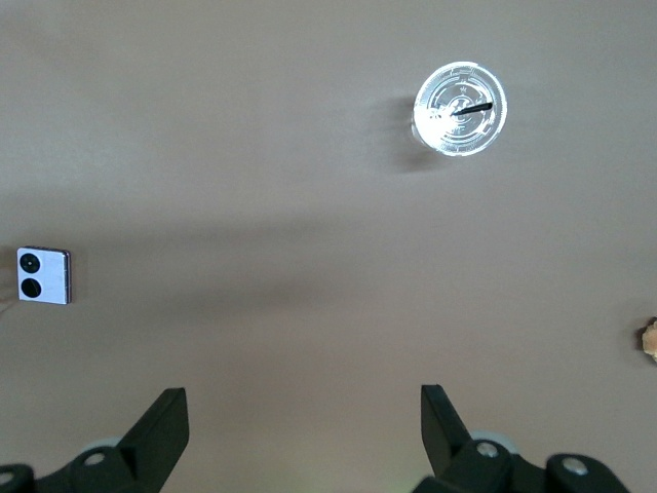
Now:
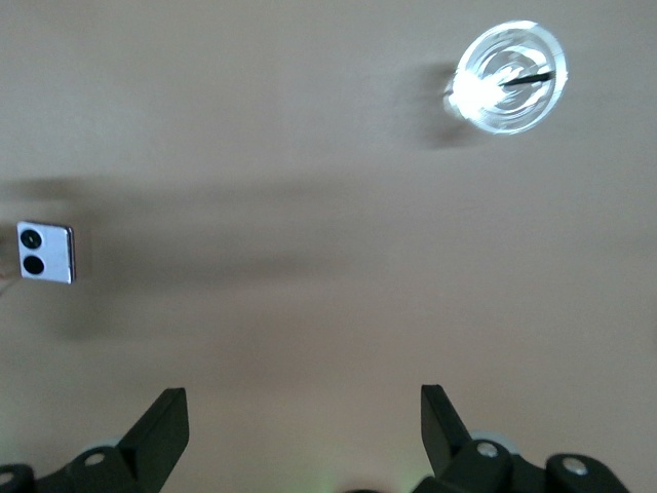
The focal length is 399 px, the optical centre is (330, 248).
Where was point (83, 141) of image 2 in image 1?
[82, 171]
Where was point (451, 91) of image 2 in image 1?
[413, 122]
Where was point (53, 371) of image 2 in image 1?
[46, 393]
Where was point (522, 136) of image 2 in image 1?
[482, 159]
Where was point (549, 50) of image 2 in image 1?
[491, 83]
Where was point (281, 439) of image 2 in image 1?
[270, 455]
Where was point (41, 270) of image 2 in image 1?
[38, 293]
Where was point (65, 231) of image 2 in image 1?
[62, 255]
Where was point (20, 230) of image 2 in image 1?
[19, 255]
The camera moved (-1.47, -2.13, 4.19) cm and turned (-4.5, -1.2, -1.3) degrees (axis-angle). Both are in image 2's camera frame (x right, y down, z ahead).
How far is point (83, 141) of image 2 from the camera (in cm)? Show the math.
Match in image 1: (82, 171)
Lens distortion: small
With the camera's turn undone = (82, 171) rotated by (4.5, 1.2, 1.3) degrees = (91, 134)
Parallax in x = 91 - 83 = 8 px, too small to triangulate
Estimated depth ~ 54.3 cm
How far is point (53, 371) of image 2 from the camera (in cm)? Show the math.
Match in image 1: (46, 393)
Lens distortion: small
With the camera's turn undone = (46, 393) rotated by (4.5, 1.2, 1.3) degrees = (62, 351)
Parallax in y = 351 - 371 = -20 px
Pixels from centre = 351 - 248 = 103 px
Depth = (focal length * move down - pixels from centre * move ahead) / parallax = (399 * (-2.13) - 103 * 4.19) / (-20) = (-849.87 - 431.57) / (-20) = -1281.44 / (-20) = 64.1 cm
